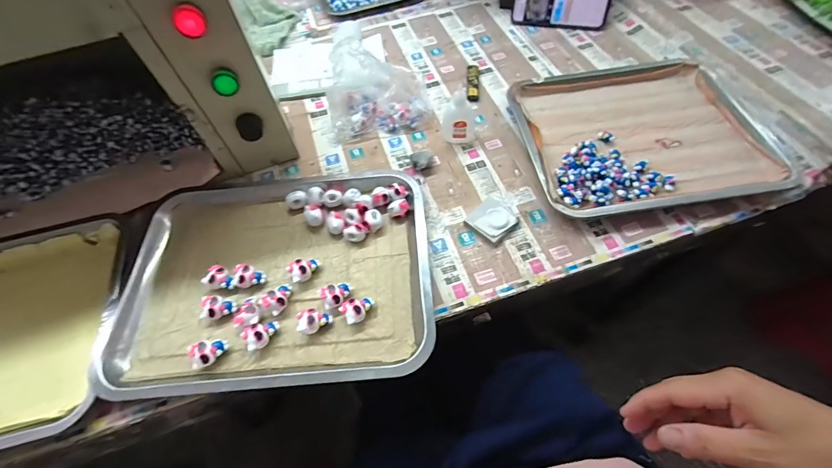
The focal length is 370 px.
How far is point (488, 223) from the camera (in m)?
0.46
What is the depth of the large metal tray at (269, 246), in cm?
43.7
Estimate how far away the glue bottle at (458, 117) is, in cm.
52.1
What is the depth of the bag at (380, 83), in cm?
54.4
